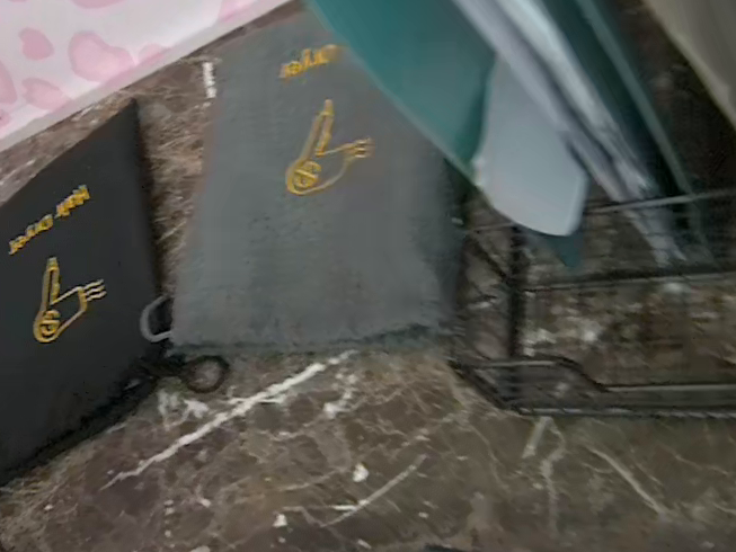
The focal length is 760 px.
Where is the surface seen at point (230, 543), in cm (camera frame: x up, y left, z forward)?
(-14.0, 8.0, 42.6)

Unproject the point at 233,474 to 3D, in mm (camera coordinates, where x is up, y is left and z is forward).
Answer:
(-108, 81, 441)

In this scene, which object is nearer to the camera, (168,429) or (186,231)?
(168,429)

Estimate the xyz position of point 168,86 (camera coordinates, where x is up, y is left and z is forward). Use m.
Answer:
(0.148, 0.169, 0.609)

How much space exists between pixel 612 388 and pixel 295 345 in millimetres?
178

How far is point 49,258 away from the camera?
57.5 centimetres

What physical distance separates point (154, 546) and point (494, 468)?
20.9 cm

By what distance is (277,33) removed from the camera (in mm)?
556

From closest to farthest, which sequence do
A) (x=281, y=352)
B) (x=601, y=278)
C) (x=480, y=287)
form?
(x=601, y=278) → (x=480, y=287) → (x=281, y=352)

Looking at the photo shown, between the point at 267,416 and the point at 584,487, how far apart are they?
176 mm

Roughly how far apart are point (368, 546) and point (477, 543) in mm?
55

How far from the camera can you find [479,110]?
0.30 meters

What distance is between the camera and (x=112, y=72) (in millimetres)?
680

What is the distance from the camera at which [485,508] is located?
1.232ft

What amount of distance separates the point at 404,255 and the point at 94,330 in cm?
24.8

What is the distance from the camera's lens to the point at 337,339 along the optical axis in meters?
0.43

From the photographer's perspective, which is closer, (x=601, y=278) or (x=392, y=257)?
(x=601, y=278)

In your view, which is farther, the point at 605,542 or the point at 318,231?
the point at 318,231

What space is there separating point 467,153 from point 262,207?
0.22 m

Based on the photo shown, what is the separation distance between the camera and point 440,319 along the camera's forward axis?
15.51 inches

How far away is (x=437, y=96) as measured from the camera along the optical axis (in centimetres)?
28.8

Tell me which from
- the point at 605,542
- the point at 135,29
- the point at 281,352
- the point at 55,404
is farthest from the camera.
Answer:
the point at 135,29

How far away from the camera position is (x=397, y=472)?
1.313ft
